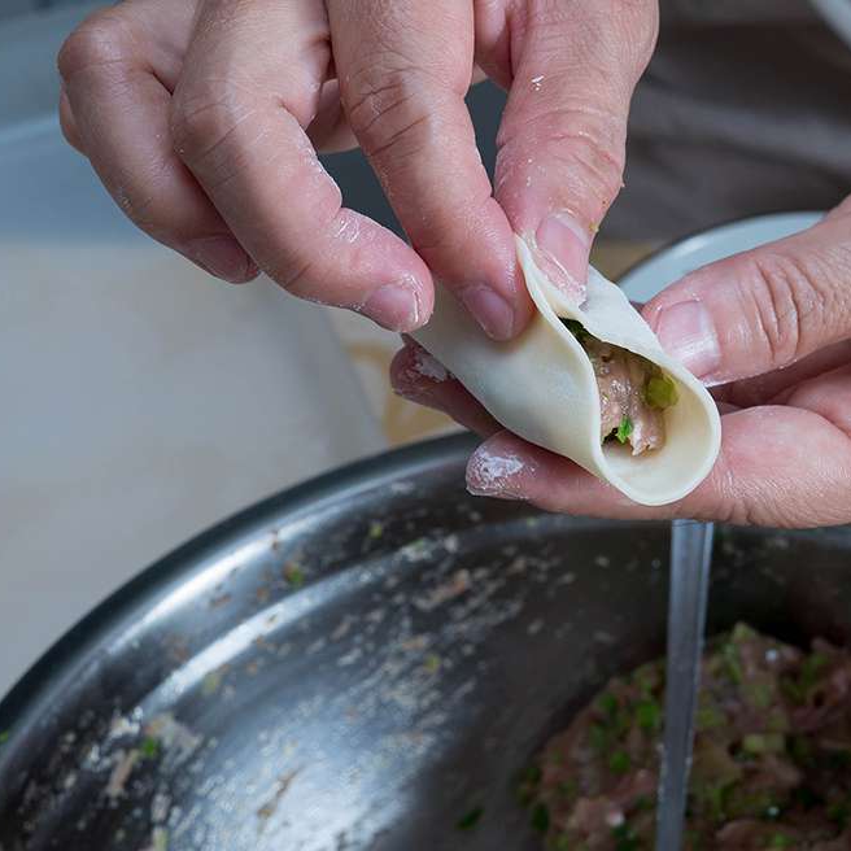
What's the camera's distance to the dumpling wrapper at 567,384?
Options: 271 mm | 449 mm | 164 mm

449 mm

